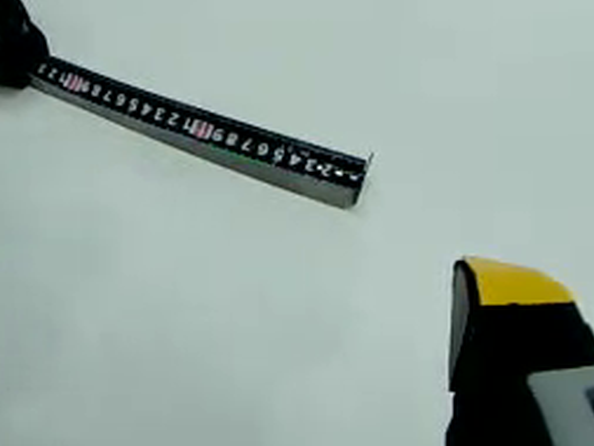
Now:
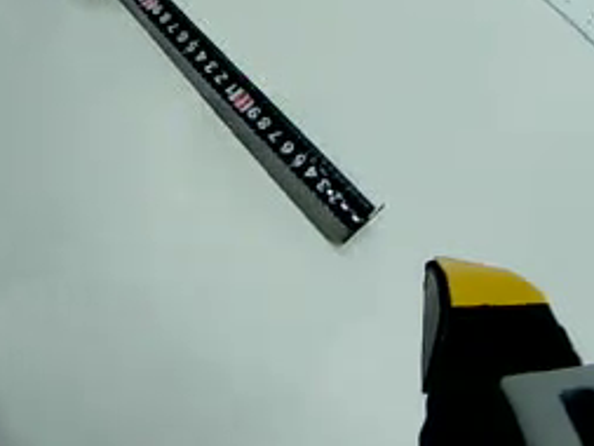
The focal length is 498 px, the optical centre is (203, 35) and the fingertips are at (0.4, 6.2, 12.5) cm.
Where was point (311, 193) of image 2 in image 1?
[303, 176]
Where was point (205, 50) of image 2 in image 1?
[147, 102]
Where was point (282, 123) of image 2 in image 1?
[249, 131]
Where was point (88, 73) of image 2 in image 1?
[51, 171]
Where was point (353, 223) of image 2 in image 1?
[354, 182]
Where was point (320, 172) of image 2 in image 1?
[302, 155]
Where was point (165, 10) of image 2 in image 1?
[93, 84]
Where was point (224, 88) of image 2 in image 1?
[180, 126]
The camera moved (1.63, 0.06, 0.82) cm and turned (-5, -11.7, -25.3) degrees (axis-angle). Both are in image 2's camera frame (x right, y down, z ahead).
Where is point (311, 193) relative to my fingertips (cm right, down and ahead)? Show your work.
In image 1: (303, 176)
Lens distortion: too large to triangulate
Depth ≈ 25.1 cm
Right of the camera ≈ 5.7 cm
Down from the camera ≈ 8.4 cm
Offset = (right, down, depth) − fingertips = (5.7, 8.4, 25.1) − (0.4, 6.2, 12.5) = (5.3, 2.2, 12.6) cm
Between the fingers? no
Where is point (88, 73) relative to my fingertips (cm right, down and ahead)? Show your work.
In image 1: (51, 171)
Lens distortion: too large to triangulate
Depth ≈ 30.6 cm
Right of the camera ≈ -7.3 cm
Down from the camera ≈ 2.4 cm
Offset = (right, down, depth) − fingertips = (-7.3, 2.4, 30.6) − (0.4, 6.2, 12.5) = (-7.7, -3.8, 18.1) cm
Between the fingers? no
